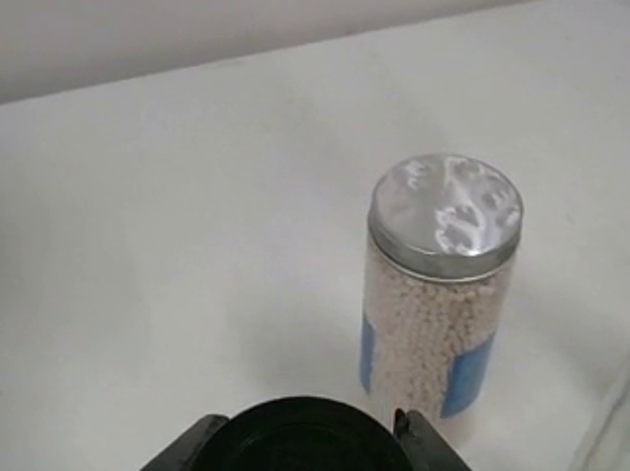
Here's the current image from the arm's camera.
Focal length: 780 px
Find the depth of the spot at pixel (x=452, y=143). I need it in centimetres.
Roughly 55.7 cm.
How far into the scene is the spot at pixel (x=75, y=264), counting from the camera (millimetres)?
Roughly 480 mm.
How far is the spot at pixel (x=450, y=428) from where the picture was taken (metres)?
Roughly 0.366 m.
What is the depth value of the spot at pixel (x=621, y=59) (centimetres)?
Roughly 63.0 cm.
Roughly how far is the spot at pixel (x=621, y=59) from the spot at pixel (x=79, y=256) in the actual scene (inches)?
Roughly 17.5 in.
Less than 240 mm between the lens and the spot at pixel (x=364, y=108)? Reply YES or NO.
NO.
